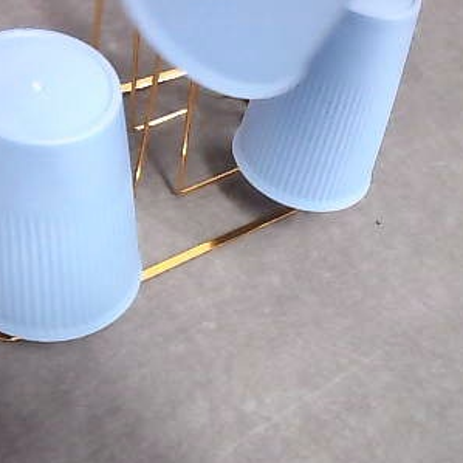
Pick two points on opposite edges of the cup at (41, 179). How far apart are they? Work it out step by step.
True span ≈ 12.5 cm
Endpoints: (33, 30), (50, 339)
Span in pixels = √((50 - 33)² + (339 - 30)²) = 309 px
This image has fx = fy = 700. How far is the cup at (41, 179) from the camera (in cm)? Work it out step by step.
Depth = focal length × true span / span in pixels = 700 × 12.5 / 309 = 28.3 cm
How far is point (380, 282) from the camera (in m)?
0.433
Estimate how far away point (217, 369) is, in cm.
37.5
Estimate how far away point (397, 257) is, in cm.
44.7
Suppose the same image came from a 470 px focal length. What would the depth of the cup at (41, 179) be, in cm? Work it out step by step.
Depth = focal length × true span / span in pixels = 470 × 12.5 / 309 = 19.0 cm
